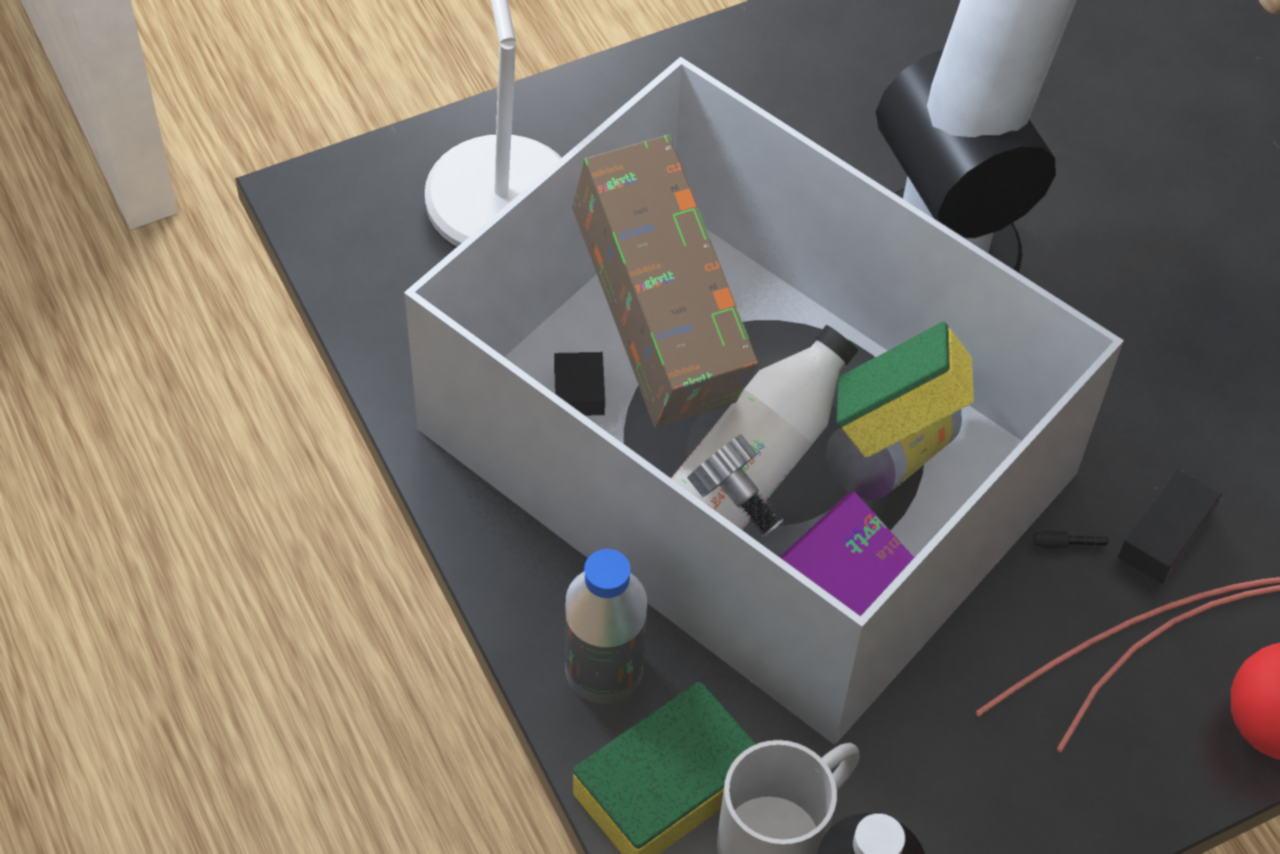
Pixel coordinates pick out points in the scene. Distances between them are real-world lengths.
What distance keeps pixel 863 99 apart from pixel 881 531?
0.47 meters

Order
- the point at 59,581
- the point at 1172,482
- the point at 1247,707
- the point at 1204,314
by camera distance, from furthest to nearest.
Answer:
1. the point at 59,581
2. the point at 1204,314
3. the point at 1172,482
4. the point at 1247,707

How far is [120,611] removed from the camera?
2.48 meters

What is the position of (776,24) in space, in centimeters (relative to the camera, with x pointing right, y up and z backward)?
(11.9, 35.1, -192.5)

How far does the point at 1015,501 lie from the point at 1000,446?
0.13 meters

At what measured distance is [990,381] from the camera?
1660mm

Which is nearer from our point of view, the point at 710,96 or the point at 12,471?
the point at 710,96

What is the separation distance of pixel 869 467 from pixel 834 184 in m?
0.22

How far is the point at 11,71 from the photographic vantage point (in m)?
2.93

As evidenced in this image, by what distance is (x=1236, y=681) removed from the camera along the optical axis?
5.001ft

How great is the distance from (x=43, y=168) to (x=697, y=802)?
1688mm

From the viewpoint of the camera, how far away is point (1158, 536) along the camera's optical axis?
5.287 ft

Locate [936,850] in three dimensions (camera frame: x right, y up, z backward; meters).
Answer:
(0.201, -0.287, -1.496)

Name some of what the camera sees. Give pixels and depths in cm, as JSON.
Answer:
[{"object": "sponge", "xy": [905, 389], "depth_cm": 149.6}, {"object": "box", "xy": [662, 281], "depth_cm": 148.8}]

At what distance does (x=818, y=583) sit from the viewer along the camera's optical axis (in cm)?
155.6

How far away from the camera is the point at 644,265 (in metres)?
1.49

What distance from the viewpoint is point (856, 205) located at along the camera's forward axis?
163.1 cm

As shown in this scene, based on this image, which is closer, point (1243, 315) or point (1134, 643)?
point (1134, 643)
